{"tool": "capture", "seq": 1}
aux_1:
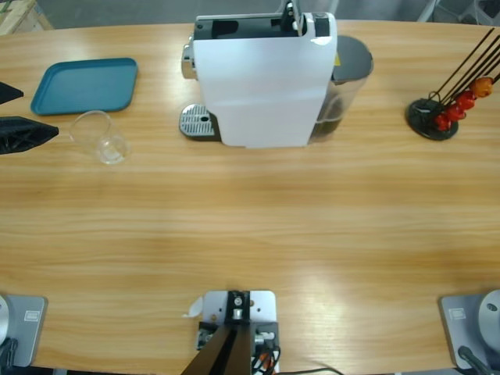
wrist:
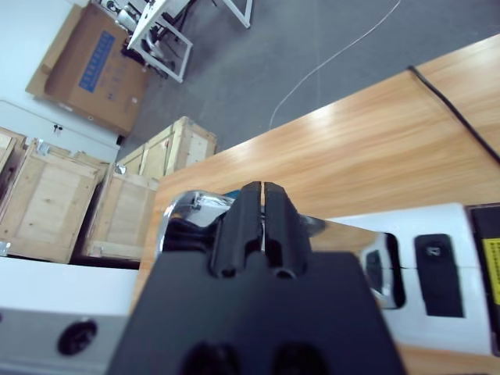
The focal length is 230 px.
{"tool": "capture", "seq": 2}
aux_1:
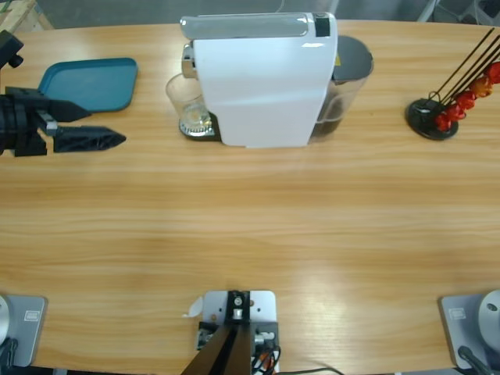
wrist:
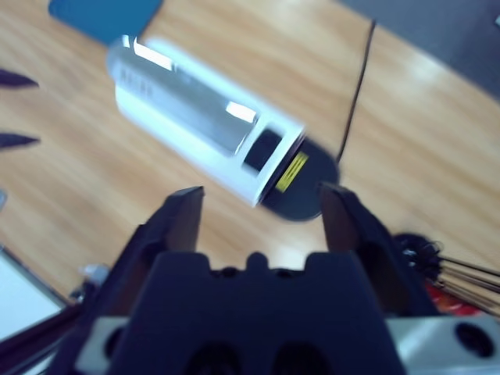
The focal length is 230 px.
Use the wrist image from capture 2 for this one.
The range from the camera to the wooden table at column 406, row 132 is 0.4 metres.
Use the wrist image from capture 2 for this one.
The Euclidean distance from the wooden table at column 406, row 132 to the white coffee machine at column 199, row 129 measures 0.4 metres.
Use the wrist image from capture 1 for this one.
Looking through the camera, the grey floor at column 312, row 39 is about 1.8 metres away.
